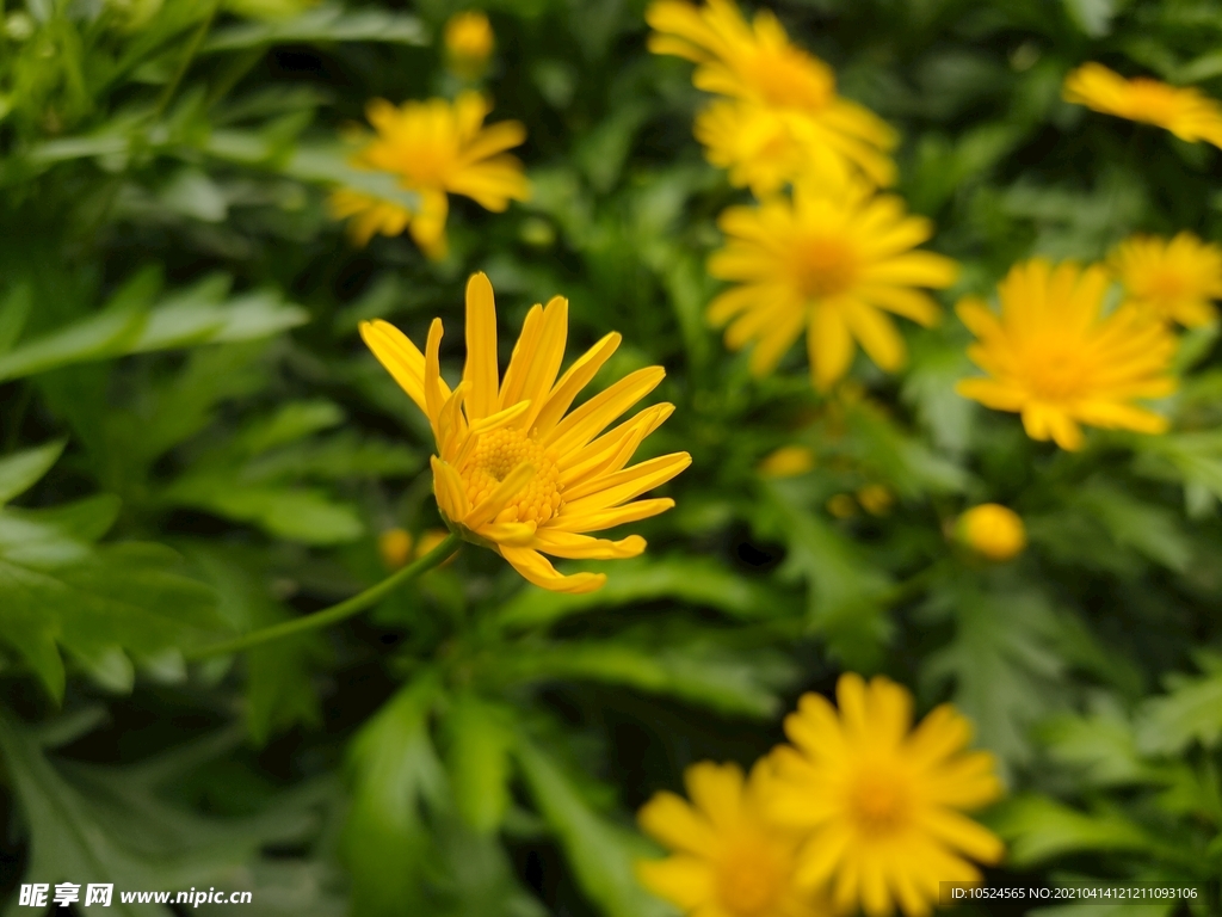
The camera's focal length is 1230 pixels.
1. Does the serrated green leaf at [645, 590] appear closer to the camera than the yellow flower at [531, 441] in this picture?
No.
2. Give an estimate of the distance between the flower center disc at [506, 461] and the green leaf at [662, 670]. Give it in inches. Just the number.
4
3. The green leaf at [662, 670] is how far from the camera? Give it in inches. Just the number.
10
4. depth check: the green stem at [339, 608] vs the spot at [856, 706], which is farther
spot at [856, 706]
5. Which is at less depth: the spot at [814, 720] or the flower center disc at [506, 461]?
flower center disc at [506, 461]
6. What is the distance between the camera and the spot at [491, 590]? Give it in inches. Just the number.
11
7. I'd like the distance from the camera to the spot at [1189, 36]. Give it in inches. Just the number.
11
